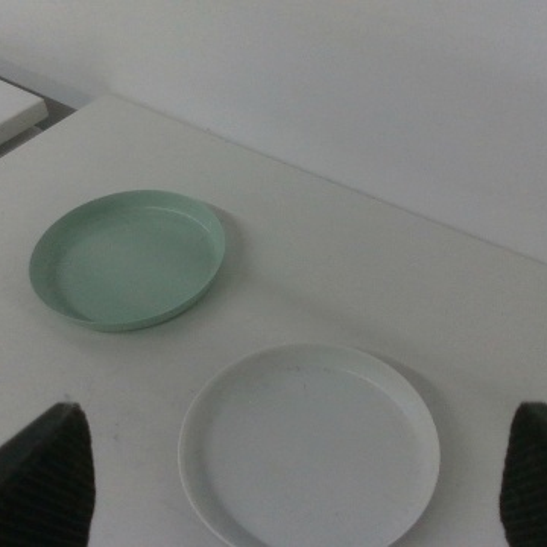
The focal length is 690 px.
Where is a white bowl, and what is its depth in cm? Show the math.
Position in the image: (310, 448)
Edges: (180, 445), (439, 445)
Span in the image = 439 − 180 = 259 px
True span ≈ 18.9 cm
Depth = focal length × true span / span in the image = 690 × 18.9 / 259 = 50.4 cm
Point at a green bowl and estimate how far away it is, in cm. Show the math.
Position in the image: (128, 259)
Edges: (33, 285), (226, 236)
Span in the image = √((226 − 33)² + (285 − 236)²) = 199 px
True span ≈ 18.3 cm
Depth = focal length × true span / span in the image = 690 × 18.3 / 199 = 63.5 cm
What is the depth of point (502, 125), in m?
0.576
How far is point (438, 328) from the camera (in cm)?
59.6
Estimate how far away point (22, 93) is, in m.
0.889
